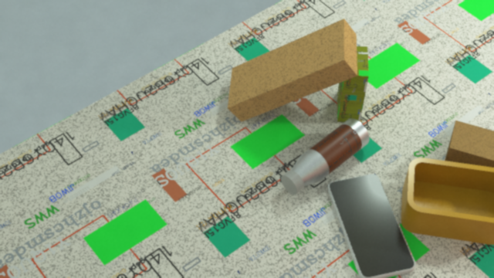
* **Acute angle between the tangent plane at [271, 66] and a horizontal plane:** 35 degrees
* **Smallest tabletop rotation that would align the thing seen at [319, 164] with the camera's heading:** 47 degrees
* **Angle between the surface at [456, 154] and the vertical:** 1 degree
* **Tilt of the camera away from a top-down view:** 39 degrees
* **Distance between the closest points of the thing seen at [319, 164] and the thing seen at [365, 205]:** 0.4 inches
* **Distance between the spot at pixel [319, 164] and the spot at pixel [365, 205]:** 3.1 inches
